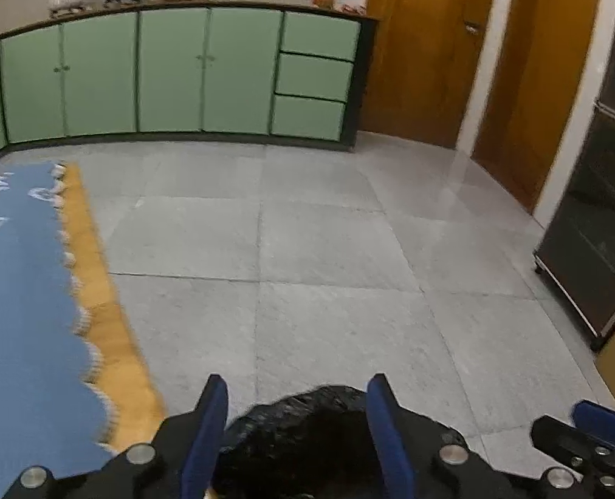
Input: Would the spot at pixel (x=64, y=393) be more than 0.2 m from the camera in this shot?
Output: no
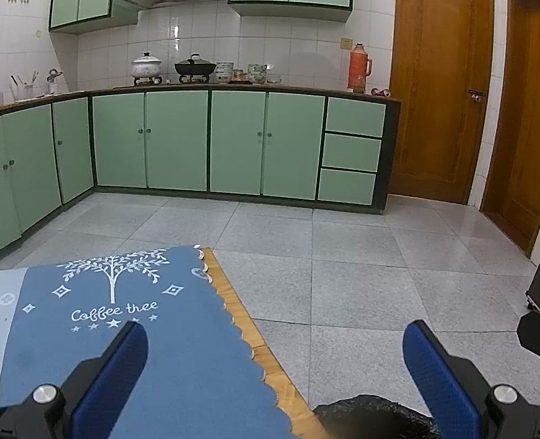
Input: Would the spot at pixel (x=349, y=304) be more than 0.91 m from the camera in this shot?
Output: yes
